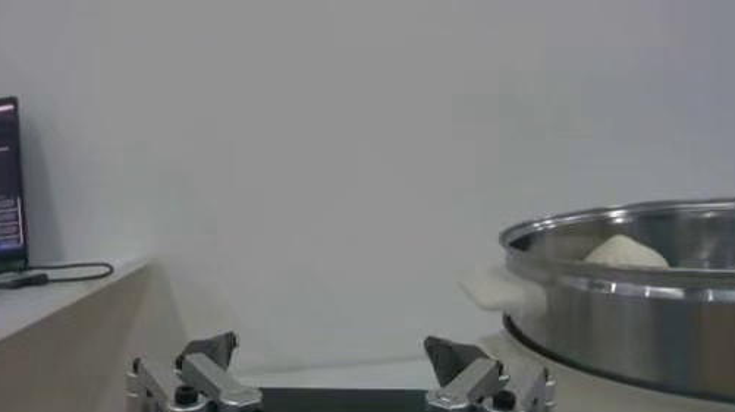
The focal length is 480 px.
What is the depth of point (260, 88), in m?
0.698
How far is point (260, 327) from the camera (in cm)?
73.9
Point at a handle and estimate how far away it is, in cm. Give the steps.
Pixel: (502, 292)
Edge pixels: (465, 290), (545, 290)
Apparent size = 545 - 465 = 80 px
Actual size: about 5.7 cm
Depth = focal length * actual size / apparent size = 480 * 5.7 / 80 = 34.2 cm
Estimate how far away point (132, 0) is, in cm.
70.8
